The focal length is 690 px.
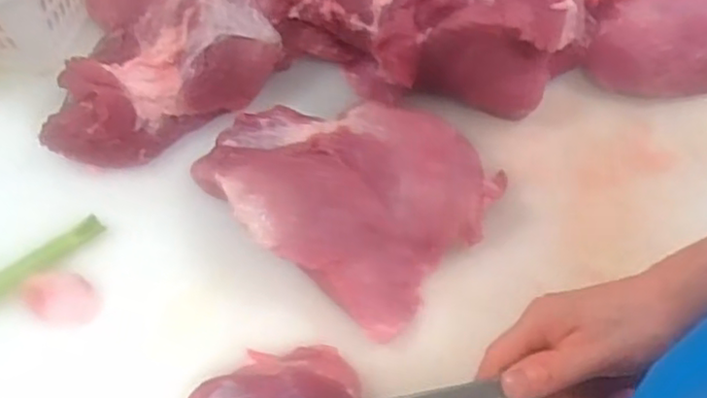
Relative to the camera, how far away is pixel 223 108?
724mm

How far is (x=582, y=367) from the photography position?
1.346 feet

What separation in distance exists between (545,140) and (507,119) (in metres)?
0.043

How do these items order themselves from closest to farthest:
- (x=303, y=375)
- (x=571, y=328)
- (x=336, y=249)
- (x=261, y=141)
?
(x=571, y=328) < (x=303, y=375) < (x=336, y=249) < (x=261, y=141)

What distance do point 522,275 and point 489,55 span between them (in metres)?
0.201

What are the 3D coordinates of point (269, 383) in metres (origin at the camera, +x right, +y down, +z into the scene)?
(-0.062, 0.137, 0.513)

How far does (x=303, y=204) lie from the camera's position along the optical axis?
0.591 meters

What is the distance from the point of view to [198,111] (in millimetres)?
715

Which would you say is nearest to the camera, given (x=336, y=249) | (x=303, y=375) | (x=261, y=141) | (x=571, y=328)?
(x=571, y=328)

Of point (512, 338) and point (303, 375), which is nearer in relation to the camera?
point (512, 338)

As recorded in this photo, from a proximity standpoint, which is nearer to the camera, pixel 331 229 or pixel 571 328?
pixel 571 328

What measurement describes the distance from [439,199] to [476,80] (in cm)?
13.0

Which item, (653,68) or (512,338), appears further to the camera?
(653,68)

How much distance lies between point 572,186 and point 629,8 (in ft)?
0.635

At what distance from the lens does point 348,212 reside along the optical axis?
1.954ft

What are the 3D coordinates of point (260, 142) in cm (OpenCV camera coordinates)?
(-8.9, -5.4, 66.3)

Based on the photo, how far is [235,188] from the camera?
1.988 ft

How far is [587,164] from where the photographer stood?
0.665 meters

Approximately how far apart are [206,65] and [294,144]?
135mm

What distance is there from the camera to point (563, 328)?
42.4 cm

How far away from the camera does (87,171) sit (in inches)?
27.38

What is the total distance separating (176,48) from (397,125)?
25.1 cm

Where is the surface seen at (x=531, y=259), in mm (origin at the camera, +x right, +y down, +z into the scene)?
(157, 53, 608)
